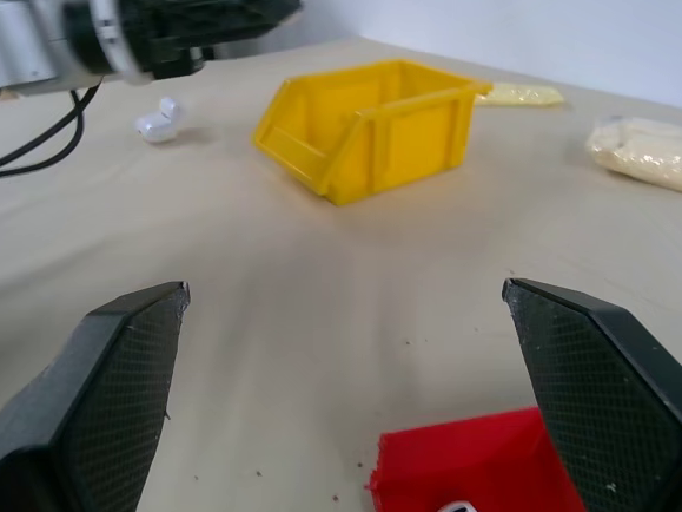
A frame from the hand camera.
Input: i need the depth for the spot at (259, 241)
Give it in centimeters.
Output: Its depth is about 35.1 cm.
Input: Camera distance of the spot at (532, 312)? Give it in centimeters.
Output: That's 9.3 cm.
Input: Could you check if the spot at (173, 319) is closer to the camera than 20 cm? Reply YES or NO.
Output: YES
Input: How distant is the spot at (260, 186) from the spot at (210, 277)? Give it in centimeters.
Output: About 13.8 cm.
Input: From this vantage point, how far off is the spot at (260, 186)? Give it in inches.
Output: 16.8 in from the camera.
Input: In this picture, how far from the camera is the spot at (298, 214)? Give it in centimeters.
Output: I'd estimate 38.5 cm.
